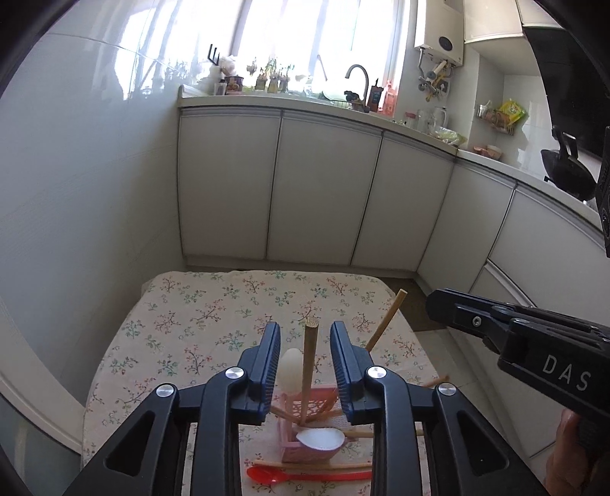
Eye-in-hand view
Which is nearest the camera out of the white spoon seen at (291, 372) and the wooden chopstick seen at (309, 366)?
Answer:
the wooden chopstick
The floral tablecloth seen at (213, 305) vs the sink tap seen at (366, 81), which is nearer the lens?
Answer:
the floral tablecloth
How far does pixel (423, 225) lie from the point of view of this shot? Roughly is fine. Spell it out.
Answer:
one hundred six centimetres
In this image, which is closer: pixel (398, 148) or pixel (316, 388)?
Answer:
pixel (316, 388)
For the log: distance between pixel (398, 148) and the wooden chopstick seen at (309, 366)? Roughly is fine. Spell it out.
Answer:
ninety-seven centimetres
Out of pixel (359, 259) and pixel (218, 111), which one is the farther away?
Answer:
pixel (359, 259)
